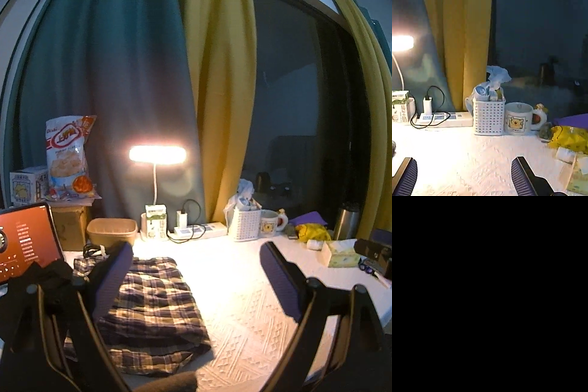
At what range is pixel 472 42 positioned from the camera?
0.549 m

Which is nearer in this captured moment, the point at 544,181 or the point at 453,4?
the point at 544,181

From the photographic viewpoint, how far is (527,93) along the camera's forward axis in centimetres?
86.6

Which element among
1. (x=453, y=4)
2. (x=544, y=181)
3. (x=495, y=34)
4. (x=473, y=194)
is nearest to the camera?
(x=544, y=181)

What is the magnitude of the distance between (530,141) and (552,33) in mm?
530

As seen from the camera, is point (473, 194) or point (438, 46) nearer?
point (473, 194)

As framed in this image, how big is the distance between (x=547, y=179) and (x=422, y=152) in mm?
338

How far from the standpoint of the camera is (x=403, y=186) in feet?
0.267

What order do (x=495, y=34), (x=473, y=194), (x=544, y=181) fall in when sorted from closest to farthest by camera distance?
(x=544, y=181), (x=473, y=194), (x=495, y=34)

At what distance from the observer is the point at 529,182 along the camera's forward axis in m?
0.088

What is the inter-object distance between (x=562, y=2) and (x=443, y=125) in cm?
77.3

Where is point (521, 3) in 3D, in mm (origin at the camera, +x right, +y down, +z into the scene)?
(144, -404, 724)

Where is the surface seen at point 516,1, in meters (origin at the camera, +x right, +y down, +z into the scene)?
(0.123, -0.410, 0.716)

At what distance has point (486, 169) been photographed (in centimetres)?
43.1

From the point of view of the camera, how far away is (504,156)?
0.484 meters

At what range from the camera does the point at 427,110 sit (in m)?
0.637

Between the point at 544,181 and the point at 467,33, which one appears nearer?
the point at 544,181

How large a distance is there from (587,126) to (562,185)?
1.011 feet

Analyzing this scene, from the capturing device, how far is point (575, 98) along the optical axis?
939 mm

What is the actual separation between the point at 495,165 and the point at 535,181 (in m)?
0.380

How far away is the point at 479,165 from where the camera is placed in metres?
0.445

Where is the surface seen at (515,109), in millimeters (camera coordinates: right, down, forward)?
(81, 35, 598)

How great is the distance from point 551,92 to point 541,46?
8.97 inches
